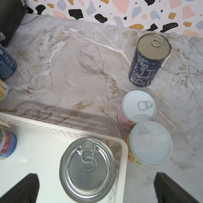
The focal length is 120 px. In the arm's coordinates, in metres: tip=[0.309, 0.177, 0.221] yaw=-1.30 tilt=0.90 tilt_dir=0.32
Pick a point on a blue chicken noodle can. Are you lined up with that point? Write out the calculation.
Blue chicken noodle can: pixel (87, 169)
Where the gripper would land if lowered vertically: (101, 175)
Error right in the image ≈ -0.021 m
Error up in the image ≈ 0.008 m
Image right, in the arm's axes = (cos(yaw), sin(yaw)) = (cos(-1.30), sin(-1.30)) = (0.267, -0.964)
Image up, in the arm's axes = (-sin(yaw), cos(yaw)) = (0.964, 0.267)
Move = error right * image right + error up * image up = -0.021 * (0.267, -0.964) + 0.008 * (0.964, 0.267) = (0.002, 0.022) m
Goal = tip + move = (0.309, 0.177) + (0.002, 0.022) = (0.311, 0.199) m
Distance to move = sqrt(0.002^2 + 0.022^2) = 0.022 m
Lined up (within 0.02 m)? 0.022 >= 0.02, so no
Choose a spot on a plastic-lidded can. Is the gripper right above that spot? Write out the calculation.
Plastic-lidded can: pixel (148, 142)
Where the gripper would land if lowered vertically: (101, 175)
Error right in the image ≈ 0.083 m
Error up in the image ≈ 0.050 m
Image right, in the arm's axes = (cos(yaw), sin(yaw)) = (cos(-1.30), sin(-1.30)) = (0.267, -0.964)
Image up, in the arm's axes = (-sin(yaw), cos(yaw)) = (0.964, 0.267)
Move = error right * image right + error up * image up = 0.083 * (0.267, -0.964) + 0.050 * (0.964, 0.267) = (0.070, -0.067) m
Goal = tip + move = (0.309, 0.177) + (0.070, -0.067) = (0.379, 0.110) m
Distance to move = sqrt(0.070^2 + (-0.067)^2) = 0.097 m
Lined up (within 0.02 m)? 0.097 >= 0.02, so no
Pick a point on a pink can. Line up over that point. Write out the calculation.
Pink can: pixel (135, 109)
Where the gripper would land if lowered vertically: (101, 175)
Error right in the image ≈ 0.073 m
Error up in the image ≈ 0.120 m
Image right, in the arm's axes = (cos(yaw), sin(yaw)) = (cos(-1.30), sin(-1.30)) = (0.267, -0.964)
Image up, in the arm's axes = (-sin(yaw), cos(yaw)) = (0.964, 0.267)
Move = error right * image right + error up * image up = 0.073 * (0.267, -0.964) + 0.120 * (0.964, 0.267) = (0.135, -0.038) m
Goal = tip + move = (0.309, 0.177) + (0.135, -0.038) = (0.444, 0.139) m
Distance to move = sqrt(0.135^2 + (-0.038)^2) = 0.140 m
Lined up before moving (within 0.02 m)? 0.140 >= 0.02, so no
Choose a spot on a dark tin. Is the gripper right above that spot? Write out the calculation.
Dark tin: pixel (148, 58)
Where the gripper would land if lowered vertically: (101, 175)
Error right in the image ≈ 0.102 m
Error up in the image ≈ 0.211 m
Image right, in the arm's axes = (cos(yaw), sin(yaw)) = (cos(-1.30), sin(-1.30)) = (0.267, -0.964)
Image up, in the arm's axes = (-sin(yaw), cos(yaw)) = (0.964, 0.267)
Move = error right * image right + error up * image up = 0.102 * (0.267, -0.964) + 0.211 * (0.964, 0.267) = (0.231, -0.042) m
Goal = tip + move = (0.309, 0.177) + (0.231, -0.042) = (0.540, 0.135) m
Distance to move = sqrt(0.231^2 + (-0.042)^2) = 0.235 m
Lined up (within 0.02 m)? 0.235 >= 0.02, so no
